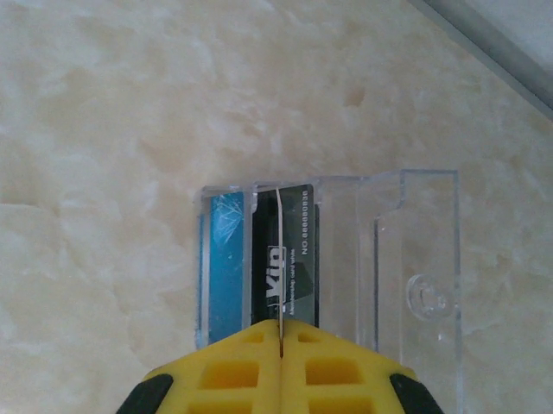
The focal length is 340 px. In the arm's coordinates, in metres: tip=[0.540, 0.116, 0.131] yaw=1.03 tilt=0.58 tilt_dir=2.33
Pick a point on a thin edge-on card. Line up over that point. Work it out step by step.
Thin edge-on card: at (280, 259)
Spot straight below the gripper: (253, 301)
Error right in the picture ≈ 0.012 m
Error up in the picture ≈ 0.020 m
Picture right, in the arm's axes = (cos(yaw), sin(yaw)) = (cos(1.03), sin(1.03)) = (0.515, 0.857)
Picture up, in the arm's axes = (-sin(yaw), cos(yaw)) = (-0.857, 0.515)
Move = error right × picture right + error up × picture up = 0.012 × (0.515, 0.857) + 0.020 × (-0.857, 0.515) = (-0.011, 0.021) m
New position = tip + move = (0.540, 0.116) + (-0.011, 0.021) = (0.529, 0.137) m
Length of the move = √((-0.011)² + 0.021²) = 0.024 m
Lined up to begin with (within 0.02 m)? 0.024 ≥ 0.02, so no
